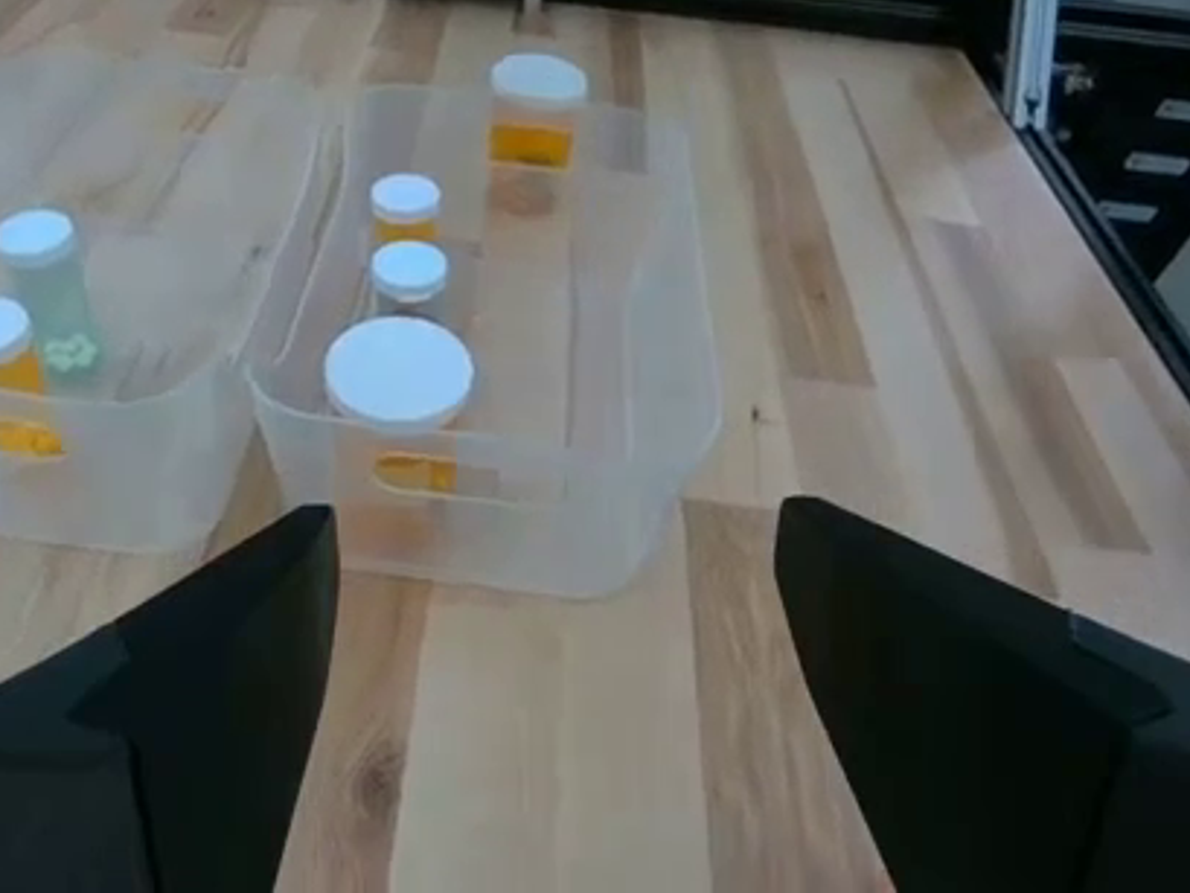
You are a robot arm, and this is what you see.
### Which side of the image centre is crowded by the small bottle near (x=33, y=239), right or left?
Left

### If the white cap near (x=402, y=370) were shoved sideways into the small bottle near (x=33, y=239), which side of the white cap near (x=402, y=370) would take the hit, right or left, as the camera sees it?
Left

